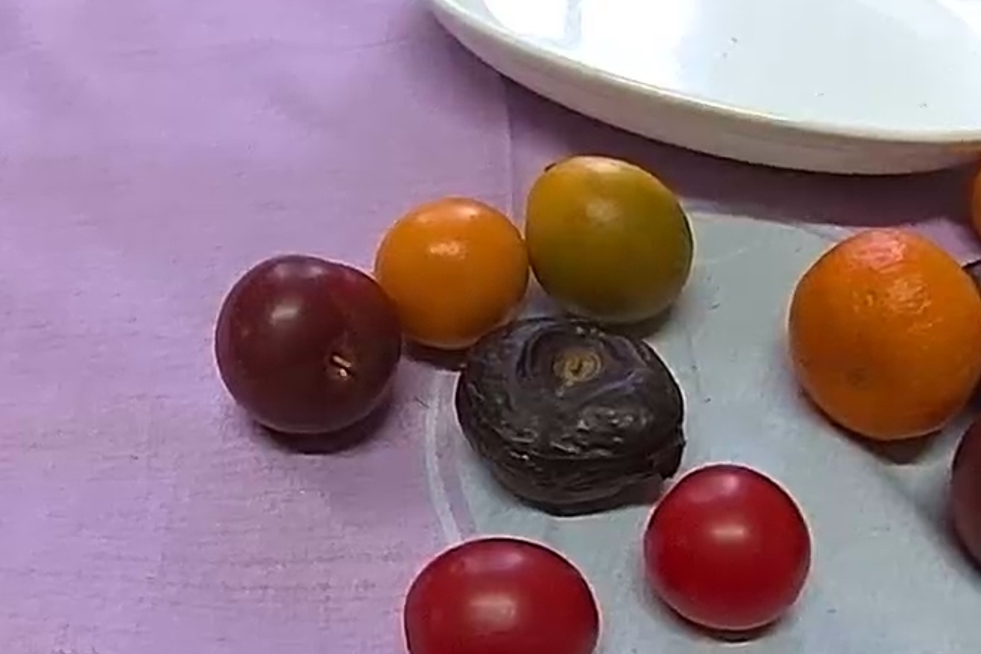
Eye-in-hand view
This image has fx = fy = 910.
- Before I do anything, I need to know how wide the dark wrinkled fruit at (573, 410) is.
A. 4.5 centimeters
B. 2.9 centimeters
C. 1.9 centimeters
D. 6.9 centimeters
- A. 4.5 centimeters
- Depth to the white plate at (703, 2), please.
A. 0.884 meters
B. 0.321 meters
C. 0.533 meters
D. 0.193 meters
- B. 0.321 meters
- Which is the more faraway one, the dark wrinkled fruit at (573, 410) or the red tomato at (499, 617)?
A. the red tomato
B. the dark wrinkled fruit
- B. the dark wrinkled fruit
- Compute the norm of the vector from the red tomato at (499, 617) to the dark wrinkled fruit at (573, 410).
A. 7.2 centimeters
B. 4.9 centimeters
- B. 4.9 centimeters
